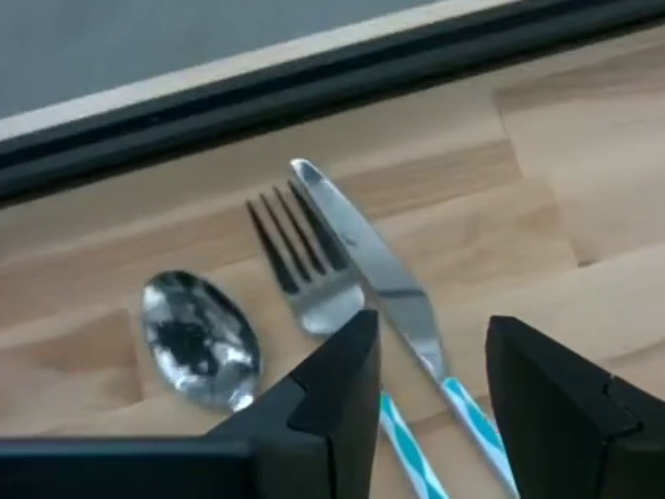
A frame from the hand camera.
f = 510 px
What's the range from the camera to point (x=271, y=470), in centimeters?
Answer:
Looks like 3.9cm.
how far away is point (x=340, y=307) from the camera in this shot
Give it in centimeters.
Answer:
Somewhere near 20.5cm.
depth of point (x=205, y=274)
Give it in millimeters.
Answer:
The depth is 217mm.
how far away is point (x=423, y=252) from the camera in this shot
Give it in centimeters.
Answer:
Estimated at 21.0cm.
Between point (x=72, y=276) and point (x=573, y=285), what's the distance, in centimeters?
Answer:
They're about 20.9cm apart.
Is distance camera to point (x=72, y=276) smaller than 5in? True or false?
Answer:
false
